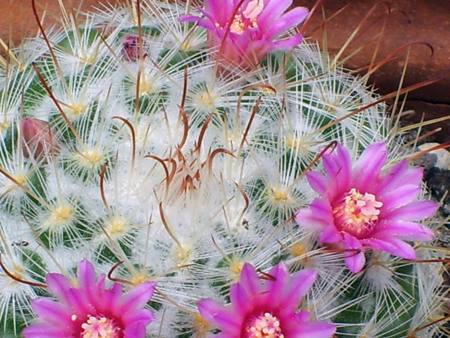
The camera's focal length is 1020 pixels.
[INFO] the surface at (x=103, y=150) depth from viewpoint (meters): 0.148
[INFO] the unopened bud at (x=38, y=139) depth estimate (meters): 0.149
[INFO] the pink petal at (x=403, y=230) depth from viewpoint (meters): 0.140
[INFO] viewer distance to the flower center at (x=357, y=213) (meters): 0.141
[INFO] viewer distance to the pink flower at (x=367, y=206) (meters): 0.141
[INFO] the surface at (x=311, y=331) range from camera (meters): 0.134
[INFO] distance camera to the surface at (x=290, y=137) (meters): 0.153
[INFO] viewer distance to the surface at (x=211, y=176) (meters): 0.144
